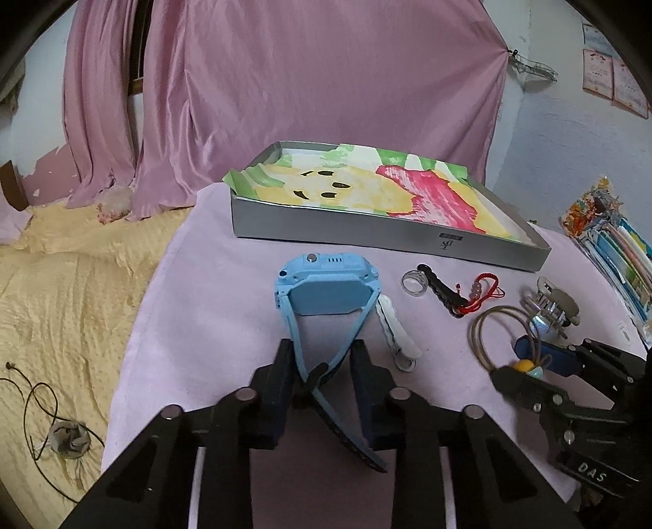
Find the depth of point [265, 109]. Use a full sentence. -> From where the picture was taken, point [265, 109] is about 29.0 in away.
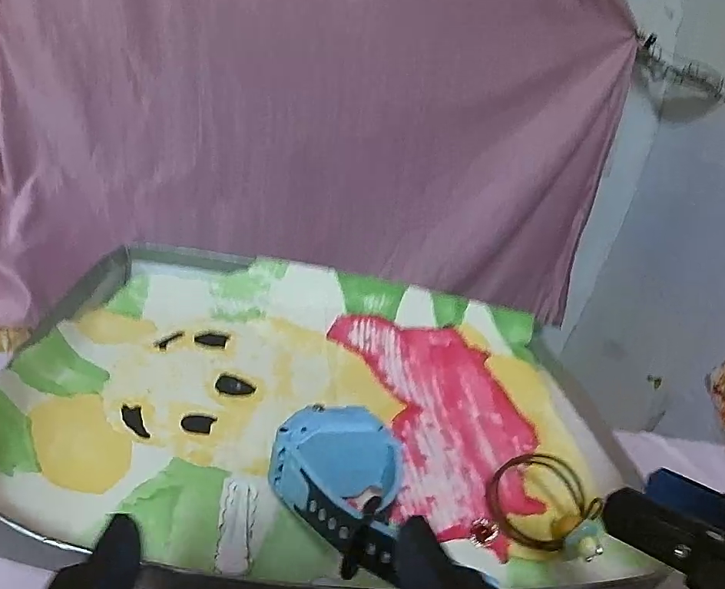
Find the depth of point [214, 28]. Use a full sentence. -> From where the picture was taken, point [214, 28] is about 30.1 in away.
